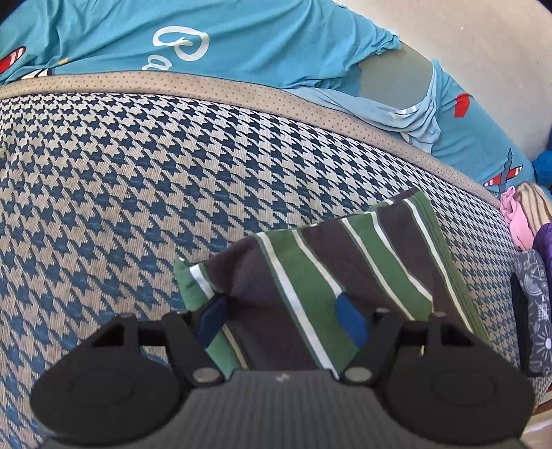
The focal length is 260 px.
> By what amount is the teal printed shirt at (241, 45) deeper than the houndstooth cushion at (137, 193)?
8 centimetres.
> the depth at the folded garment at (331, 276)?
Estimated at 17 centimetres.
> I'd like the distance from the camera to the point at (346, 384).
I'd say 6 centimetres.
> Does the camera see the point at (263, 200) from a shorter distance than the point at (295, 272)? True or false?
False.
> how much deeper in the frame is the point at (377, 188) than the point at (282, 180)
Roughly 5 centimetres farther from the camera.
> What depth does the camera see the point at (350, 219) at?
21 centimetres, roughly.
